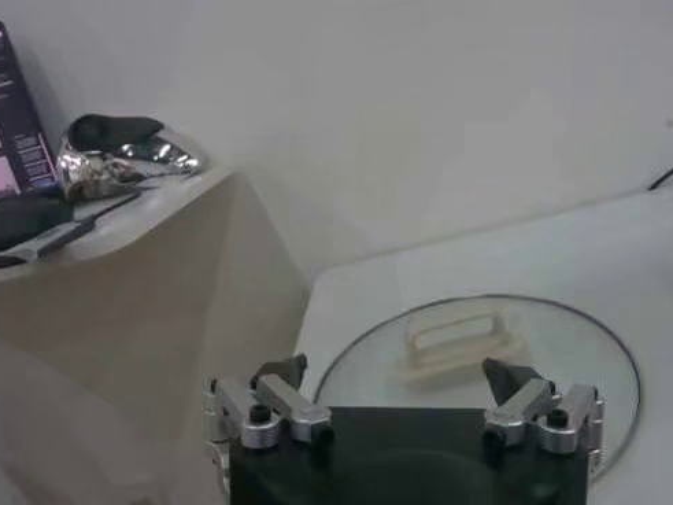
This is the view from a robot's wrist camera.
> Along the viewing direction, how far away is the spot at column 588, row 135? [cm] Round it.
64
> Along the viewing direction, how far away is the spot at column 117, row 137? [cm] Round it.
63
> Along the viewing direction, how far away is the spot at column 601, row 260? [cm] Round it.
51
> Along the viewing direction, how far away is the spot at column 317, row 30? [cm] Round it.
62
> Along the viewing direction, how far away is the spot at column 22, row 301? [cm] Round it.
82
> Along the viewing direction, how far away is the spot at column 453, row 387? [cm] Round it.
39
